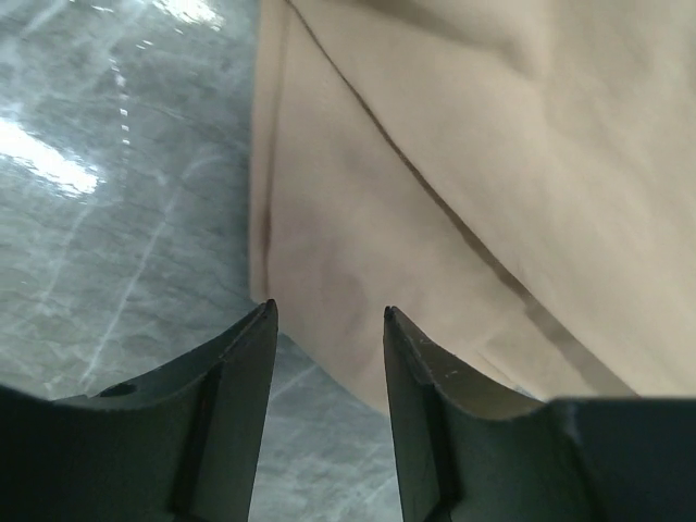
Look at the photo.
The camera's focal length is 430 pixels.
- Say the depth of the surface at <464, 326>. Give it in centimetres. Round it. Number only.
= 20
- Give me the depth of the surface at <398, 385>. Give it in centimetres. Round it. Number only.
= 11
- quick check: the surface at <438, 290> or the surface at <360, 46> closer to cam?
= surface at <360, 46>
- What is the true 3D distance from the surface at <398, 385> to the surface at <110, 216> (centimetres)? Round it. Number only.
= 11
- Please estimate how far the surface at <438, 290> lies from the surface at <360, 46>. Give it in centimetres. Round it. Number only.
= 11
